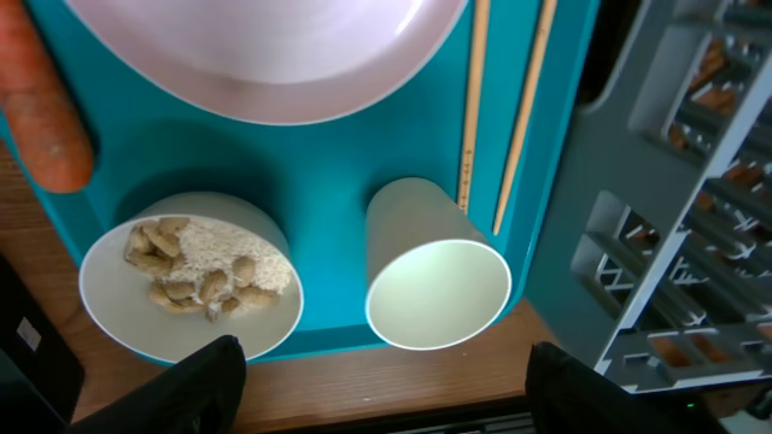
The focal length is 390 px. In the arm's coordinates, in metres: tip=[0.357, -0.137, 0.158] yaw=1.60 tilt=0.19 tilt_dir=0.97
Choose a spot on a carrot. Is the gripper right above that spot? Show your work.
Carrot: at (36, 104)
Where the gripper would land: (342, 128)
Error right in the picture ≈ -0.140 m
Error up in the picture ≈ 0.027 m
Picture right, in the arm's axes = (cos(yaw), sin(yaw)) = (cos(1.60), sin(1.60)) = (-0.029, 1.000)
Picture up, in the arm's axes = (-sin(yaw), cos(yaw)) = (-1.000, -0.029)
Move = error right × picture right + error up × picture up = -0.140 × (-0.029, 1.000) + 0.027 × (-1.000, -0.029) = (-0.023, -0.141) m
Goal = tip + move = (0.357, -0.137) + (-0.023, -0.141) = (0.334, -0.278) m
Distance to move = √((-0.023)² + (-0.141)²) = 0.143 m
Lined up (within 0.02 m)? 0.143 ≥ 0.02, so no
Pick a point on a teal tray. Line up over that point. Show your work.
Teal tray: at (309, 170)
Where the gripper would land: (342, 128)
Error right in the picture ≈ -0.022 m
Error up in the picture ≈ -0.026 m
Picture right, in the arm's axes = (cos(yaw), sin(yaw)) = (cos(1.60), sin(1.60)) = (-0.029, 1.000)
Picture up, in the arm's axes = (-sin(yaw), cos(yaw)) = (-1.000, -0.029)
Move = error right × picture right + error up × picture up = -0.022 × (-0.029, 1.000) + (-0.026) × (-1.000, -0.029) = (0.027, -0.021) m
Goal = tip + move = (0.357, -0.137) + (0.027, -0.021) = (0.384, -0.158) m
Distance to move = √(0.027² + (-0.021)²) = 0.034 m
Lined up before moving (within 0.02 m)? 0.034 ≥ 0.02, so no
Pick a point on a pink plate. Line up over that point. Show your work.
Pink plate: at (278, 62)
Where the gripper would land: (342, 128)
Error right in the picture ≈ -0.032 m
Error up in the picture ≈ 0.039 m
Picture right, in the arm's axes = (cos(yaw), sin(yaw)) = (cos(1.60), sin(1.60)) = (-0.029, 1.000)
Picture up, in the arm's axes = (-sin(yaw), cos(yaw)) = (-1.000, -0.029)
Move = error right × picture right + error up × picture up = -0.032 × (-0.029, 1.000) + 0.039 × (-1.000, -0.029) = (-0.038, -0.033) m
Goal = tip + move = (0.357, -0.137) + (-0.038, -0.033) = (0.319, -0.170) m
Distance to move = √((-0.038)² + (-0.033)²) = 0.050 m
Lined up before moving (within 0.02 m)? 0.050 ≥ 0.02, so no
